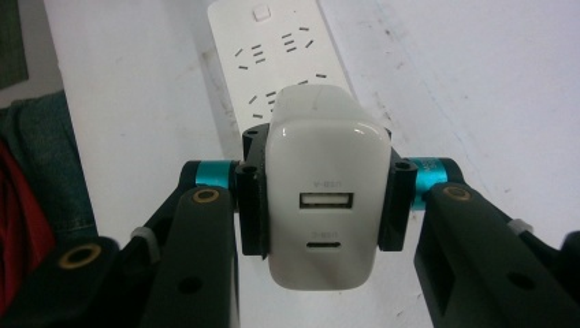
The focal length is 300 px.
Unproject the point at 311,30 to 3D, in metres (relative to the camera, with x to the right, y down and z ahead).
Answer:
(0.016, -0.101, 0.226)

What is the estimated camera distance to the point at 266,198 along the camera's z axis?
8.8 centimetres

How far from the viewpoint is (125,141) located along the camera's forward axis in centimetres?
26.6

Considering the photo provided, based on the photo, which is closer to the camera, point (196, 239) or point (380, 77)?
point (196, 239)

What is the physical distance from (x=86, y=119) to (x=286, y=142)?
276 millimetres

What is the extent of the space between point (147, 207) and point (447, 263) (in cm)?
24.3

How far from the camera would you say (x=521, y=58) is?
0.228 meters

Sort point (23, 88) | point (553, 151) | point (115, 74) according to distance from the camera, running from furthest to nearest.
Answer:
1. point (23, 88)
2. point (115, 74)
3. point (553, 151)

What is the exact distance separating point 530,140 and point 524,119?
0.63 inches

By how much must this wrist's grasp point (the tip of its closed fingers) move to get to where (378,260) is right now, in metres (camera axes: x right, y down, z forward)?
(0.056, 0.064, 0.105)

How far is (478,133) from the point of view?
0.223 metres

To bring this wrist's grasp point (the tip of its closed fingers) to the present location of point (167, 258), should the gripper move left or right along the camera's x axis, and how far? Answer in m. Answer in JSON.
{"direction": "left", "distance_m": 0.032}

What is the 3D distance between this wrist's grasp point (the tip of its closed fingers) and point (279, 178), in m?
0.033

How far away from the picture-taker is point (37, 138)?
1.177 feet

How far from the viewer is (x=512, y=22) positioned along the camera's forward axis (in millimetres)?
234

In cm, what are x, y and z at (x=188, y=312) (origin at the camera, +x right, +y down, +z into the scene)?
(-1.6, 2.3, 4.6)

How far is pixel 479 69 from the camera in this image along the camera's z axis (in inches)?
9.11

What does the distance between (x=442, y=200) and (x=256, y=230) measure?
51 millimetres

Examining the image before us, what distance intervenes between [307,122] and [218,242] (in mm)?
36

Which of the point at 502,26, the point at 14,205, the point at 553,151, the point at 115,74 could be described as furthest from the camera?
the point at 14,205

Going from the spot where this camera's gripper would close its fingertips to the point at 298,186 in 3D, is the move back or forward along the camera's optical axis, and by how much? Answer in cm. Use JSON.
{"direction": "back", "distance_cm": 3.0}

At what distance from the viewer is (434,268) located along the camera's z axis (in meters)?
0.073

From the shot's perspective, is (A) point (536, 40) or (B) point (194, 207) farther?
(A) point (536, 40)

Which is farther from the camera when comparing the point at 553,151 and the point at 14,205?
the point at 14,205

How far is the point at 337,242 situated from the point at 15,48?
158.4 cm

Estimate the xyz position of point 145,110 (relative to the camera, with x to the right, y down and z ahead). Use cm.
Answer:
(-13.0, -4.9, 26.8)

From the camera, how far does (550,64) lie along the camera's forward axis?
224 mm
